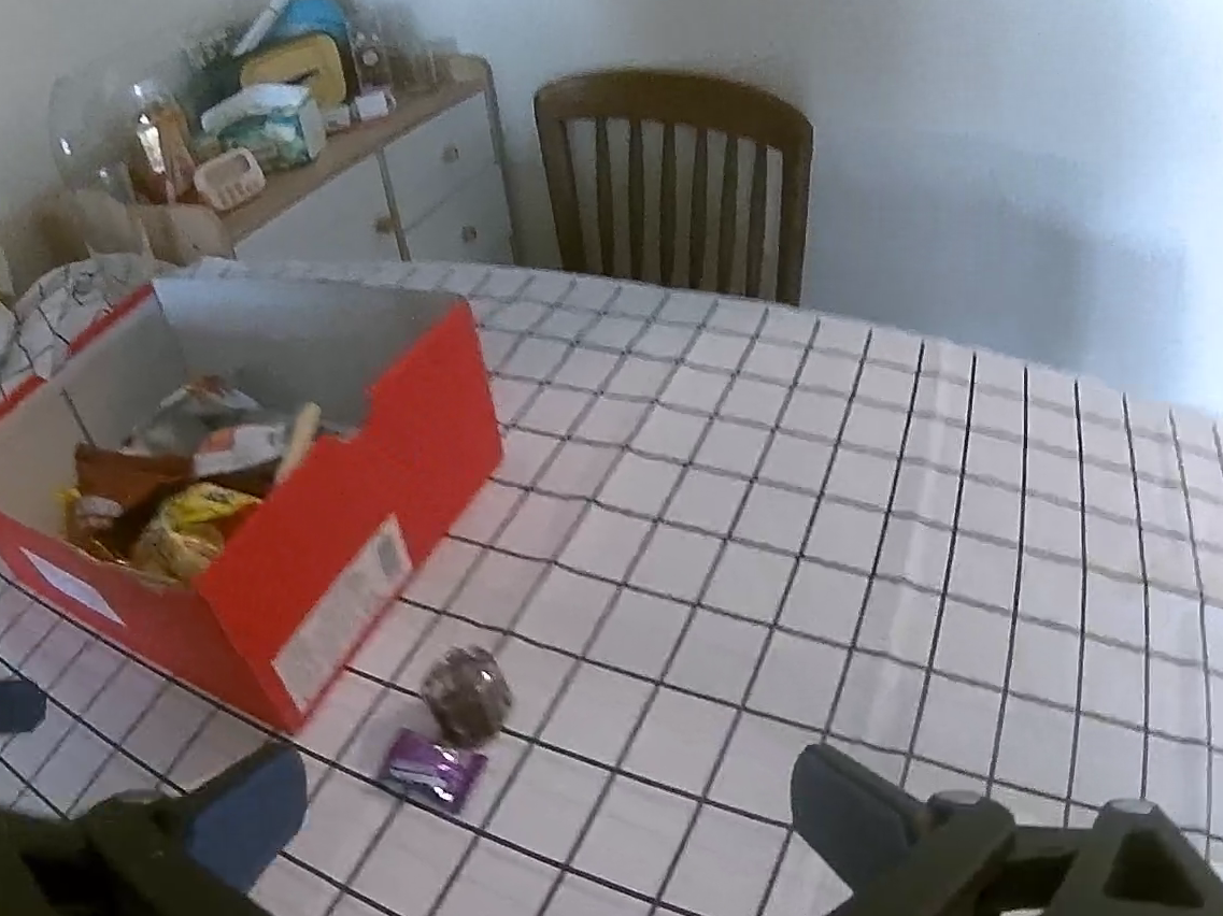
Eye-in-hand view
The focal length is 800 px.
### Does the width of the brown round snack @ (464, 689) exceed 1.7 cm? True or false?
True

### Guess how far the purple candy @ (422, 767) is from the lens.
31.7 cm

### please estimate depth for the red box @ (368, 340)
43.3 cm

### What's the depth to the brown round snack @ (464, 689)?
31.4 cm

